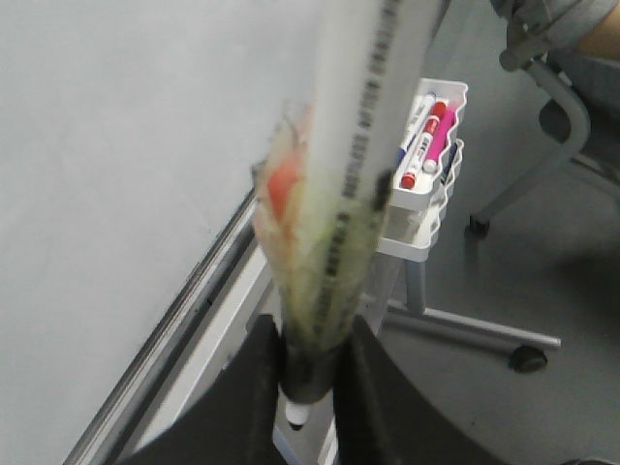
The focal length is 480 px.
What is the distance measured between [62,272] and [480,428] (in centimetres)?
97.1

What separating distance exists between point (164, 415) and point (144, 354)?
0.165ft

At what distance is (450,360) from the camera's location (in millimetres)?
1061

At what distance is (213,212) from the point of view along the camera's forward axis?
271 millimetres

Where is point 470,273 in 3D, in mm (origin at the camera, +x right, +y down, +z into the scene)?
(403, 153, 1212)

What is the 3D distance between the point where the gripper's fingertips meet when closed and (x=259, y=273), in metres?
0.213

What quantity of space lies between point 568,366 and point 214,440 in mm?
1130

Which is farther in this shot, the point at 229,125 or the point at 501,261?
the point at 501,261

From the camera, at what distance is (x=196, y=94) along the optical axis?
239 millimetres

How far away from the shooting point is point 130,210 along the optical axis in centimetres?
21.2

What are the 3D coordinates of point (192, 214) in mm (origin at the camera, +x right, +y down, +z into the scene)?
(-63, 1, 254)

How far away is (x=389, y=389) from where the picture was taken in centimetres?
8.1

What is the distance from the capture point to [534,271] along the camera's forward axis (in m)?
1.182

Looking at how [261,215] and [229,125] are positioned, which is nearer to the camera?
[261,215]

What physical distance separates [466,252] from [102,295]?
1169 mm

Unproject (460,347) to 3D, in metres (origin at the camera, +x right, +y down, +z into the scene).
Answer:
(0.336, 0.301, 1.078)

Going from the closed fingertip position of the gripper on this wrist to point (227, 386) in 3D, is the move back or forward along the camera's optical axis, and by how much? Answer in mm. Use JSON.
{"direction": "back", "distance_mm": 36}

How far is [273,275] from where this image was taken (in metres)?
0.099

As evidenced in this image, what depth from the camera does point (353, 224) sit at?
0.255 ft

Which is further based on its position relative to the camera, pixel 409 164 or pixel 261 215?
pixel 409 164

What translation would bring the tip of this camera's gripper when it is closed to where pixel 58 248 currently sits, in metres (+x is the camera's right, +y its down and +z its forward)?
(-0.095, -0.020, 0.065)

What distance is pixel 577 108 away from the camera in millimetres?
785

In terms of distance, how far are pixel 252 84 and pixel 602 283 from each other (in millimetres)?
1132

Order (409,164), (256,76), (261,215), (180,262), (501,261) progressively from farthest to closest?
1. (501,261)
2. (409,164)
3. (256,76)
4. (180,262)
5. (261,215)

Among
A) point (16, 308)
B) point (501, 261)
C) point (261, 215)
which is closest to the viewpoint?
point (261, 215)

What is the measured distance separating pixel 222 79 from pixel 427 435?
0.224 meters

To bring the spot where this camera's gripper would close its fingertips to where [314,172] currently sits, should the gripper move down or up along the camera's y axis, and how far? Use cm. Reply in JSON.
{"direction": "up", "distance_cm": 3.9}
